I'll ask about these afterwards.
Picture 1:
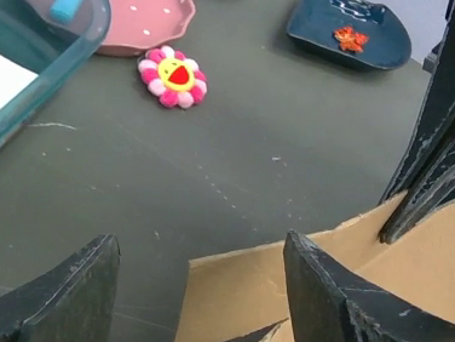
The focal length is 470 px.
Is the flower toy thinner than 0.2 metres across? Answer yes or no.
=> yes
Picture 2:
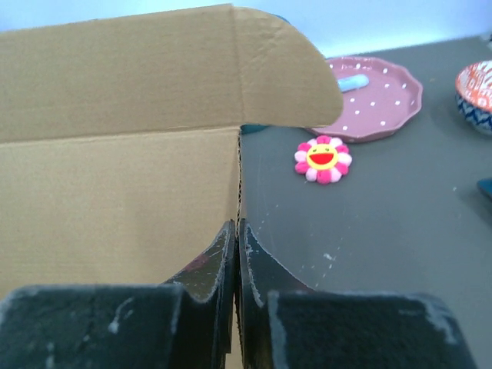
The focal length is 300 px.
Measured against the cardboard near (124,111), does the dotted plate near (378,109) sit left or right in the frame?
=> right
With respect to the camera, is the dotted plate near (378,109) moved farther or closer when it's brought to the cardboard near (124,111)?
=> closer
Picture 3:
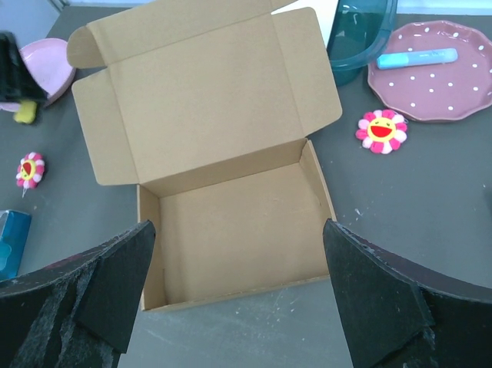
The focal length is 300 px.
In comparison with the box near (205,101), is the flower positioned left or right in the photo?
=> right
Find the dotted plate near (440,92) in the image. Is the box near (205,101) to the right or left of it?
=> left
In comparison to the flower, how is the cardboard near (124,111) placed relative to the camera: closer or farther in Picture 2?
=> closer
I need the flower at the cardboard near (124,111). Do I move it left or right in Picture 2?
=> left
